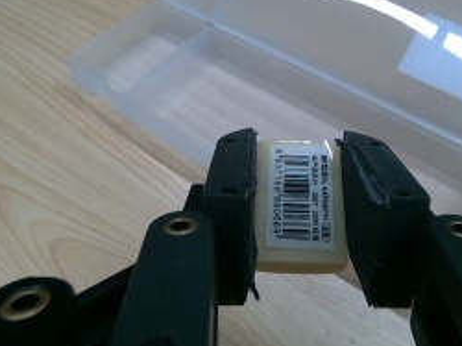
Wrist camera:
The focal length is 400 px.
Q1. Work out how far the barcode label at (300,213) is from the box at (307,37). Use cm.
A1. Roughly 15.0 cm.

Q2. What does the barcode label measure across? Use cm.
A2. About 1.5 cm.

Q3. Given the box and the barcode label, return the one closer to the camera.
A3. Pretty sure it's the barcode label.

